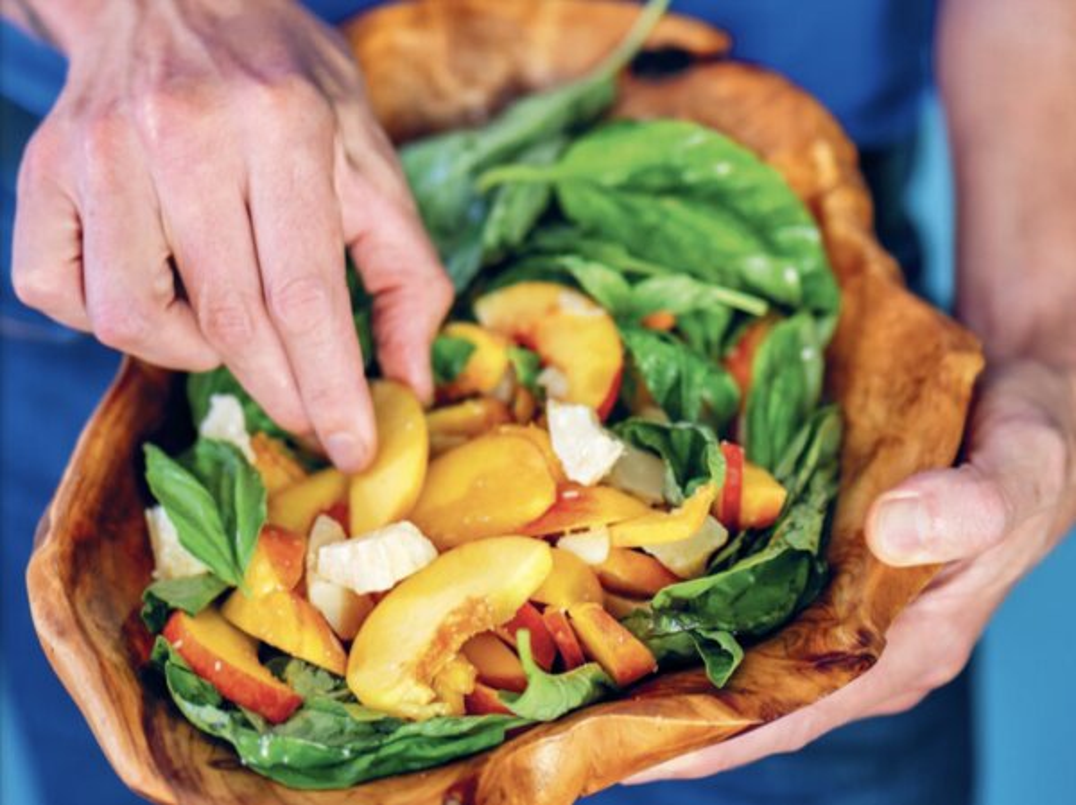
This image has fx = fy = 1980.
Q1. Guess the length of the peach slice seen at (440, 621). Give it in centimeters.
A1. 6.0 centimetres.

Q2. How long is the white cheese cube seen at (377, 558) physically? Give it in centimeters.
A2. 3.1 centimetres.

